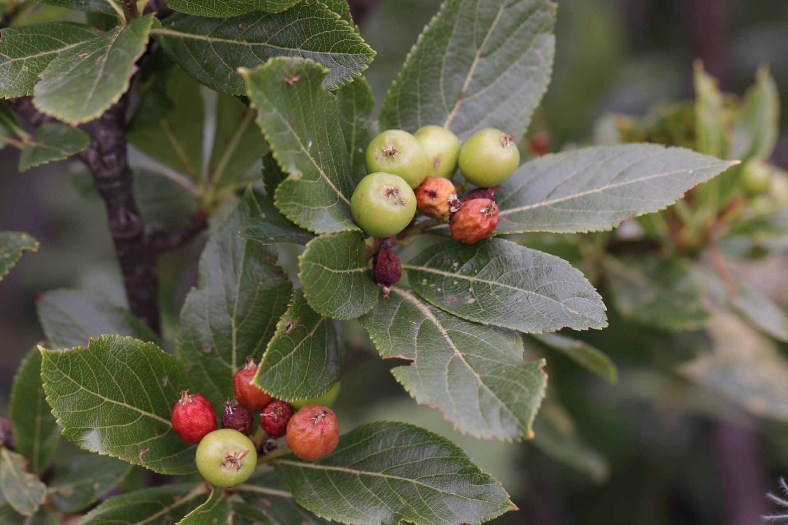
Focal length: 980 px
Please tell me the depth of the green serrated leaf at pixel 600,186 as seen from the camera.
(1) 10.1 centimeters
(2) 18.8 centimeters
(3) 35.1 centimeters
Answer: 2
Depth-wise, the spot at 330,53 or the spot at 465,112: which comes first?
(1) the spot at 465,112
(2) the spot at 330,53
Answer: 2
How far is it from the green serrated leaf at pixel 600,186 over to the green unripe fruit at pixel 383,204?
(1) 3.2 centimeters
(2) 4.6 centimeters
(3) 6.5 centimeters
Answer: 2
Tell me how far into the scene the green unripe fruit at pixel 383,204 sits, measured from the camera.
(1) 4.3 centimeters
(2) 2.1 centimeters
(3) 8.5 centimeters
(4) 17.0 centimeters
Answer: 4
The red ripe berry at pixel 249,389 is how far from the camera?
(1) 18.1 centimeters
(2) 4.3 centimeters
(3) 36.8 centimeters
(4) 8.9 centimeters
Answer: 1
